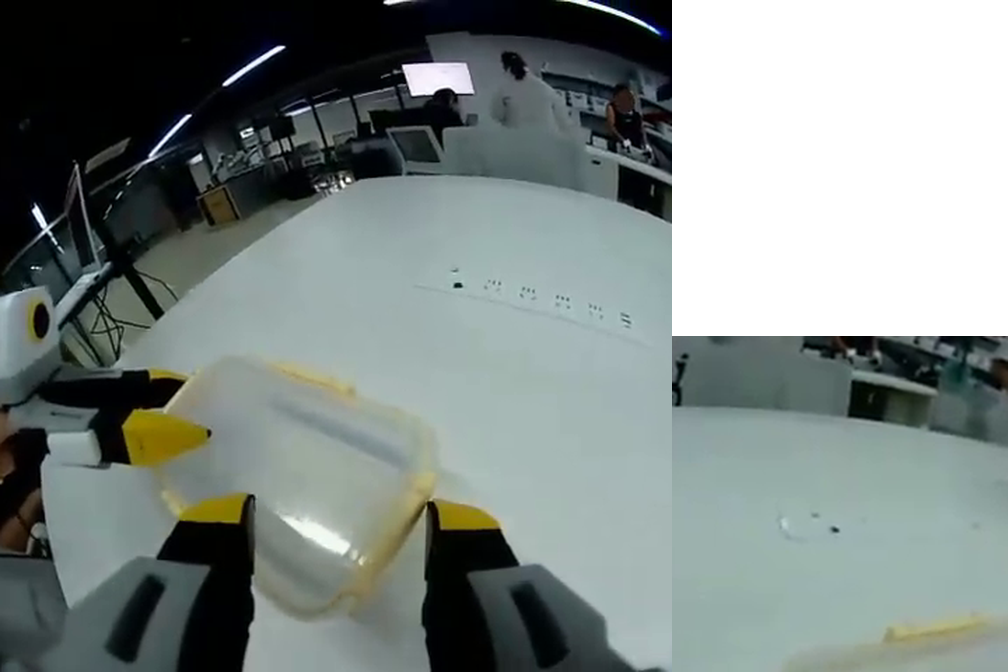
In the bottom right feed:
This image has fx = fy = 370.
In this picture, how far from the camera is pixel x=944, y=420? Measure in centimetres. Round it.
~258 cm

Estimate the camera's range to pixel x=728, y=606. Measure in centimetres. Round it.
~25 cm

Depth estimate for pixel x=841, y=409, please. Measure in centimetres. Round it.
~100 cm

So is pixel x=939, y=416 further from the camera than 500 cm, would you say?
No

